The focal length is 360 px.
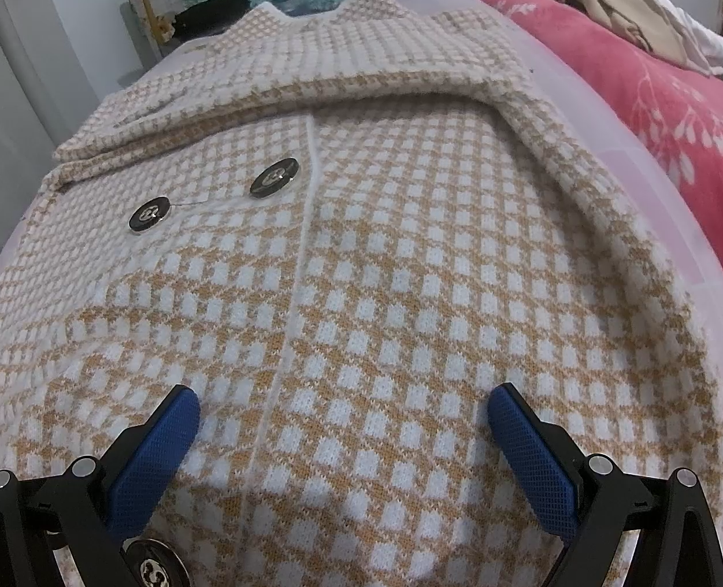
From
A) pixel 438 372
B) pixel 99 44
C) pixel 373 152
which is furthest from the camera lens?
pixel 99 44

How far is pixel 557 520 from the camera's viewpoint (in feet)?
0.197

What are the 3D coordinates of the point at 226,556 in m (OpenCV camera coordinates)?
(-0.041, 0.081, 0.081)

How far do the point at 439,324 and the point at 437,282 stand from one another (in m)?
0.017

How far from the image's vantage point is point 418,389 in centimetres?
10.8

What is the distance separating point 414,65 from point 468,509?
0.766 ft

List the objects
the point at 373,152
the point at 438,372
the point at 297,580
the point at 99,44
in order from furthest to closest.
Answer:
the point at 99,44
the point at 373,152
the point at 438,372
the point at 297,580

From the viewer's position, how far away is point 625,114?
0.190 m

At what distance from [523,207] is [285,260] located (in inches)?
4.21

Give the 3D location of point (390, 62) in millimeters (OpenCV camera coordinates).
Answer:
(21, -155, 201)

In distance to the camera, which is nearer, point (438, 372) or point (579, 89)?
point (438, 372)

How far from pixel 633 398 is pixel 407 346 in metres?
0.086

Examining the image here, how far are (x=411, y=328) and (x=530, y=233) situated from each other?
0.069 metres

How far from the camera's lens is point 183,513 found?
0.088 metres

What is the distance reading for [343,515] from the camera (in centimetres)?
8.7

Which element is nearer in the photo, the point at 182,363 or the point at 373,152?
the point at 182,363

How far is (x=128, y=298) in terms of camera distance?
0.130 meters

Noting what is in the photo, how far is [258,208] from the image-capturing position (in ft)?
0.493

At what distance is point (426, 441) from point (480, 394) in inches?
0.91

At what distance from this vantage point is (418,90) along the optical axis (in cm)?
19.2

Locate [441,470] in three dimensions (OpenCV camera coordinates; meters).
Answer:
(0.024, 0.052, 0.095)

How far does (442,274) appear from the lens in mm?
130

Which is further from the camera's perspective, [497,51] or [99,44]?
[99,44]
